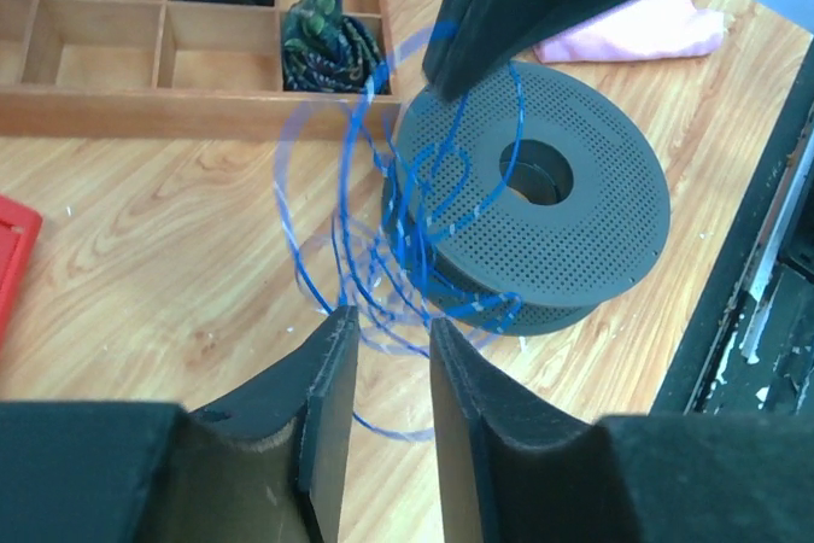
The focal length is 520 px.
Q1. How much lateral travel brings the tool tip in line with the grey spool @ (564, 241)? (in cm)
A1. Right: 10.8 cm.

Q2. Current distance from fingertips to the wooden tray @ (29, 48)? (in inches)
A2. 14.1 in.

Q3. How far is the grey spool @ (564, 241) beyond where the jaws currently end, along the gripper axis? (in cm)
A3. 14.6 cm.

